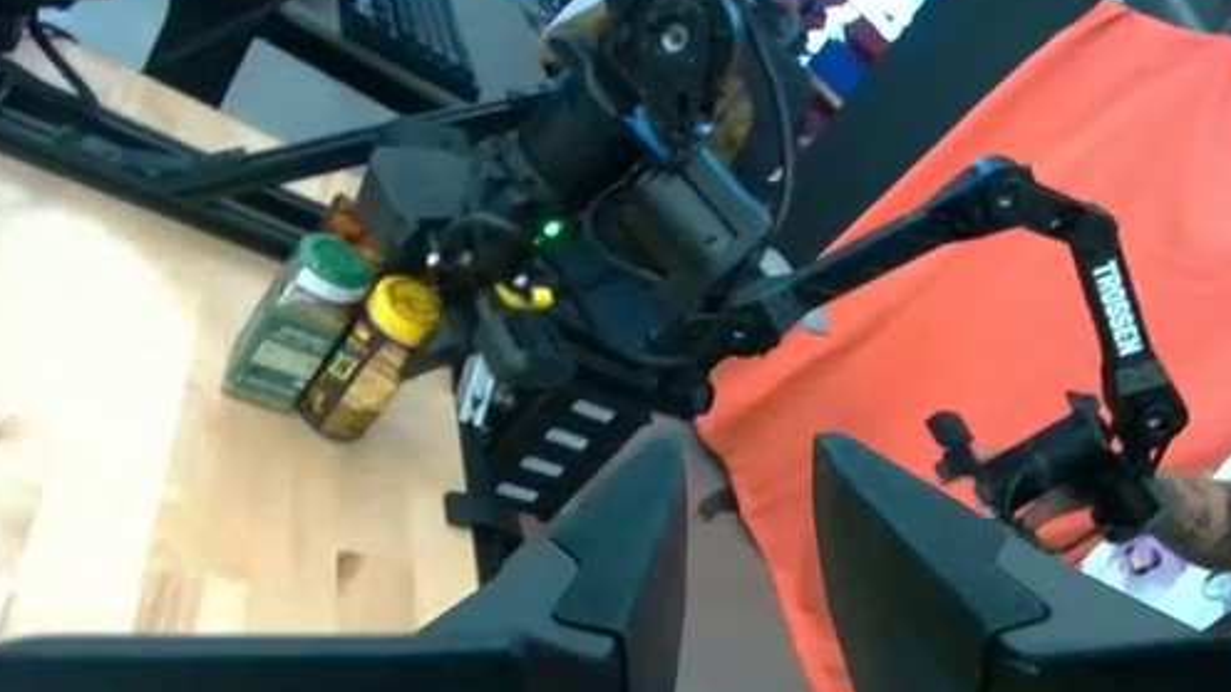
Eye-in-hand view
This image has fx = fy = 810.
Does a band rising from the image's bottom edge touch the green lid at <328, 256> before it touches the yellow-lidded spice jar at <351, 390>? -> No
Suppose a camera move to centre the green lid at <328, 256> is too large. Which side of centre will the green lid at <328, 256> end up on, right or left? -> Right
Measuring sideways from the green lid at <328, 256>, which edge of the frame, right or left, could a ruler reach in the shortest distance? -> Left
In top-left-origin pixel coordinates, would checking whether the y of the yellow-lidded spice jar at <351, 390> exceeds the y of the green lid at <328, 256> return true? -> Yes
